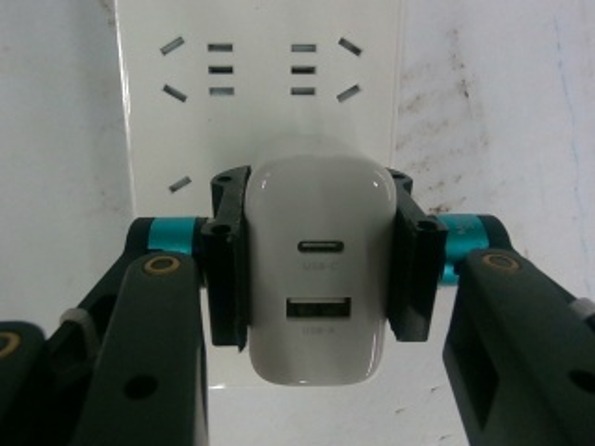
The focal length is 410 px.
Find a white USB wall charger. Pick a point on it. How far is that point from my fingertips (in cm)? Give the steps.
Where the fingertips would meet: pixel (306, 253), depth ~ 11.2 cm
White USB wall charger: pixel (318, 279), depth ~ 9.4 cm
Ahead = object depth - fingertip depth = 9.4 - 11.2 = -1.8 cm
Right of the fingertips ~ 0.2 cm
Down from the fingertips ~ 0.5 cm
Straight-line distance = sqrt(ahead**2 + right**2 + down**2) = sqrt((-1.8)**2 + 0.2**2 + 0.5**2) = 1.9 cm
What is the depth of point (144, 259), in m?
0.080
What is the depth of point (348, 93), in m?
0.121
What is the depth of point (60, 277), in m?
0.163
